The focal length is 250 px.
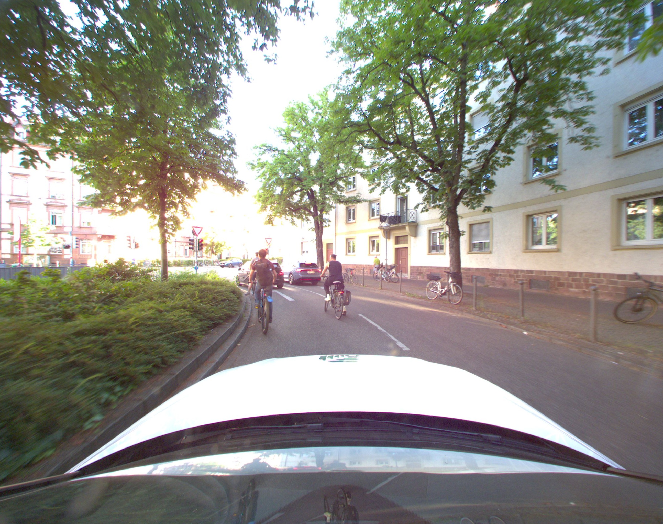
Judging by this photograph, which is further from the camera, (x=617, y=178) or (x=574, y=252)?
(x=574, y=252)

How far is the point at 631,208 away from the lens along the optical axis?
327 inches

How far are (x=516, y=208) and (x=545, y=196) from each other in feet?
4.19

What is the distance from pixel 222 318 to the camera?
17.1ft

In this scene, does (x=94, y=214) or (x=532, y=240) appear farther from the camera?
(x=94, y=214)

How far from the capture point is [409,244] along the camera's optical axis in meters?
18.1

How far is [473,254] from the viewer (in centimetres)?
1365

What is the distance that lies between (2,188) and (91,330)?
162ft

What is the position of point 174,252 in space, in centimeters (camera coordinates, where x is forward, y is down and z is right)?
(4504, -143, -2937)

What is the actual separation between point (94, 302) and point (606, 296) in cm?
1400

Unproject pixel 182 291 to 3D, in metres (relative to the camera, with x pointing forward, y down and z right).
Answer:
(6.17, 0.75, -3.82)

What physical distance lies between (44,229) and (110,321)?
42.4 metres

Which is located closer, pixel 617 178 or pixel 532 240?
pixel 617 178

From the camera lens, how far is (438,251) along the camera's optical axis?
16.1 meters

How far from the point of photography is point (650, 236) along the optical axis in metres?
7.53

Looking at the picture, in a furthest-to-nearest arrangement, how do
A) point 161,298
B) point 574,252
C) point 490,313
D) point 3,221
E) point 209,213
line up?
point 209,213
point 3,221
point 574,252
point 490,313
point 161,298

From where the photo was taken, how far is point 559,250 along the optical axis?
9793 millimetres

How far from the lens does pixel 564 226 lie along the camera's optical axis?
964cm

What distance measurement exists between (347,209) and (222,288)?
739 inches

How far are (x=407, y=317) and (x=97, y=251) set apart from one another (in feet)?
146

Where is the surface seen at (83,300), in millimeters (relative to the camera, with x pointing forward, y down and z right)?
(4167, 666, -4254)

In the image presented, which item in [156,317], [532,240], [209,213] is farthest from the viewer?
[209,213]

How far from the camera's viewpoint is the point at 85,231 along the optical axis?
1338 inches
